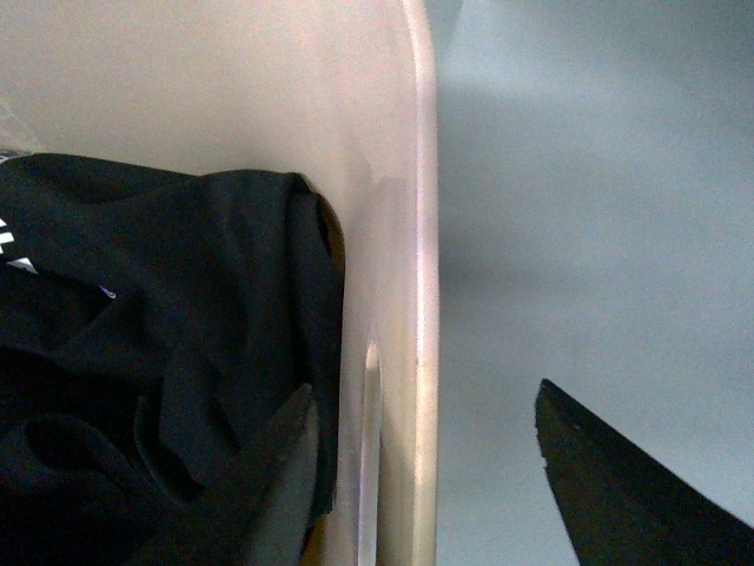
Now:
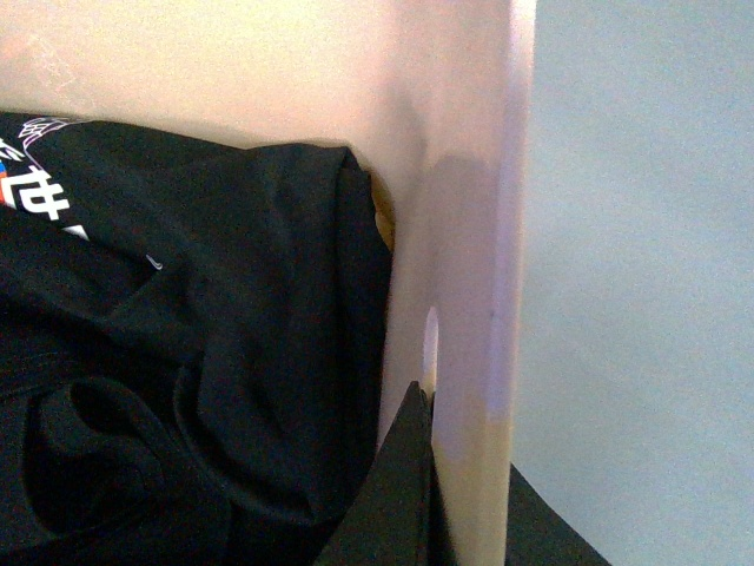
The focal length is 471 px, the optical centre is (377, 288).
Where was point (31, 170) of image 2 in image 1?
out of view
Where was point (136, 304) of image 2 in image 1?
moved
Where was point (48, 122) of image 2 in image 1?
out of view
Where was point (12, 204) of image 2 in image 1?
out of view
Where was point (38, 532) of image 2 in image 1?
out of view
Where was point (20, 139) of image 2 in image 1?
out of view
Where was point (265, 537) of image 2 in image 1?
out of view
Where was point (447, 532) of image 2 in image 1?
on the gripper
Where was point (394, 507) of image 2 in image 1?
on the gripper
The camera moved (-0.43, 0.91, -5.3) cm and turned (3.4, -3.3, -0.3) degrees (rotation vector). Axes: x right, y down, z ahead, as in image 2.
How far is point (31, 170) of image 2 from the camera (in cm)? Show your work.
Same point in image 1: out of view, so can't triangulate
Depth: about 21.3 cm
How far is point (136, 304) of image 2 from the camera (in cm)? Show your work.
Same point in image 1: it moved, so can't triangulate
Depth: about 19.5 cm
